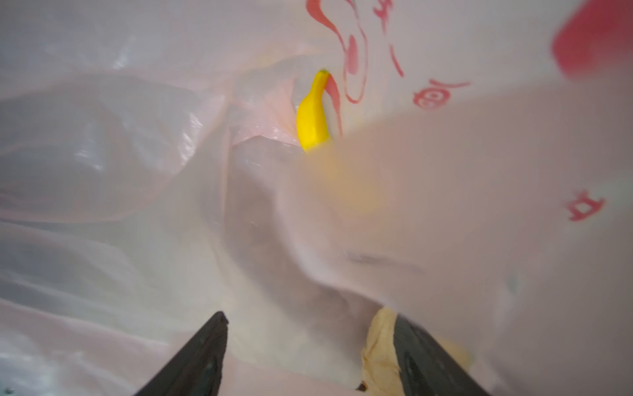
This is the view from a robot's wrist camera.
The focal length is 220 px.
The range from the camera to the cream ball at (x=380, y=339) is 18.2 centimeters.
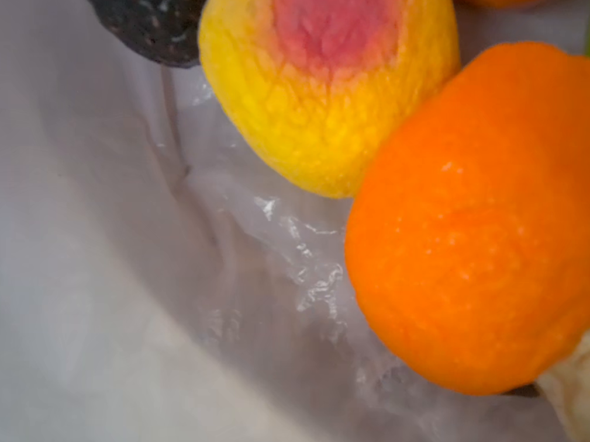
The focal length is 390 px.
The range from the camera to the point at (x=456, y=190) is 6.8 centimeters.
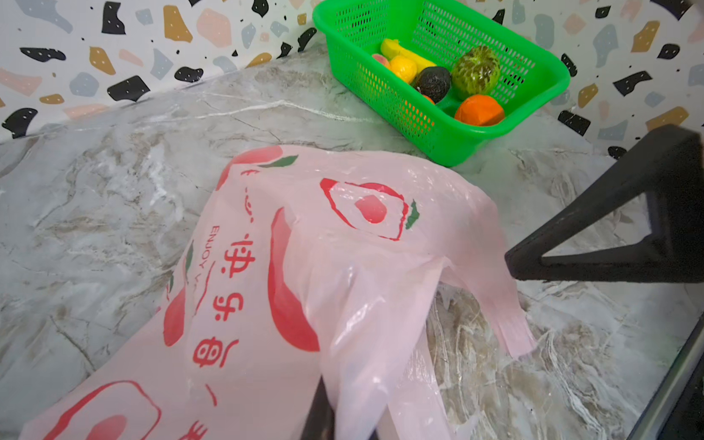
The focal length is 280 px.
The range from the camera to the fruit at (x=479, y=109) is 43.6 centimeters.
